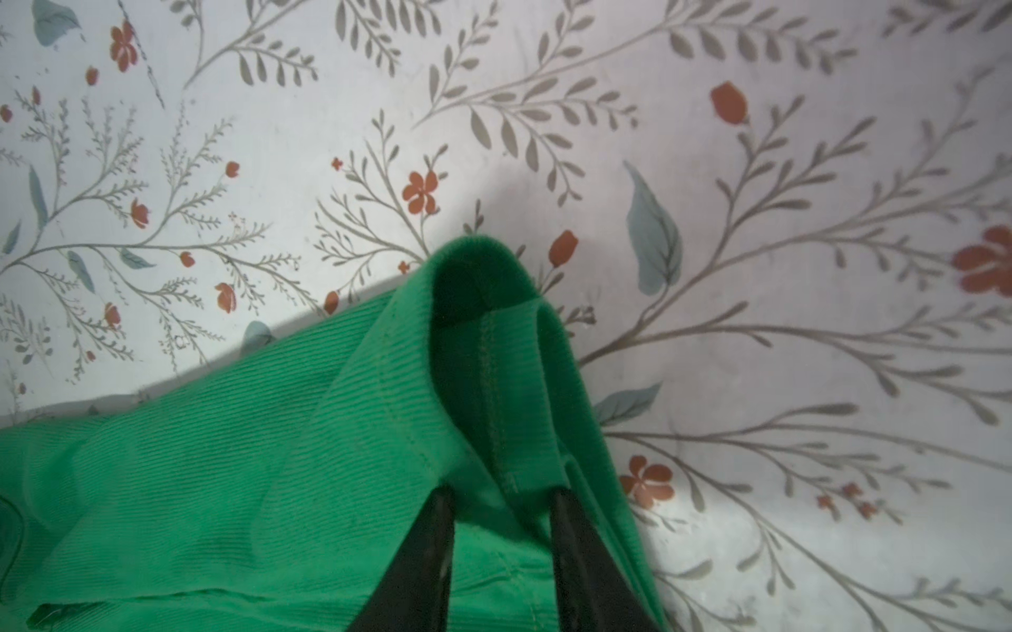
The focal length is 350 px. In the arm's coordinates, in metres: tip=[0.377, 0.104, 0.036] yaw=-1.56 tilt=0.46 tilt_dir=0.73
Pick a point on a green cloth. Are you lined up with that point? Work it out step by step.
Green cloth: at (223, 510)
Going straight down, the gripper lands at: (521, 462)
Error right in the image ≈ -0.123 m
Error up in the image ≈ -0.034 m
Image right, in the arm's axes = (cos(yaw), sin(yaw)) = (cos(-1.56), sin(-1.56)) = (0.011, -1.000)
Image up, in the arm's axes = (-sin(yaw), cos(yaw)) = (1.000, 0.011)
Move = error right × image right + error up × image up = -0.123 × (0.011, -1.000) + (-0.034) × (1.000, 0.011) = (-0.035, 0.123) m
Goal = tip + move = (0.377, 0.104) + (-0.035, 0.123) = (0.342, 0.227) m
Distance to move = √((-0.035)² + 0.123²) = 0.128 m
Lined up (within 0.02 m)? 0.128 ≥ 0.02, so no
